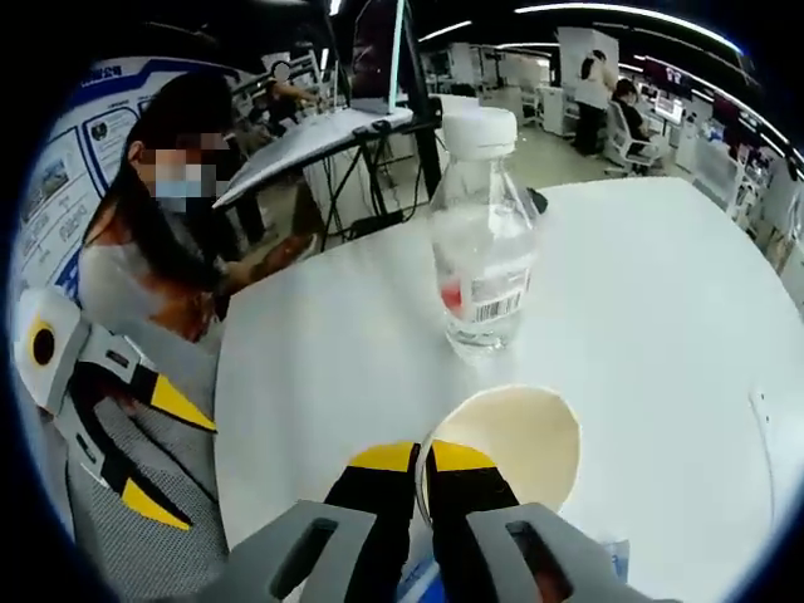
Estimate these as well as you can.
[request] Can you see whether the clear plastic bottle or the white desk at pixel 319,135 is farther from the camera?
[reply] white desk
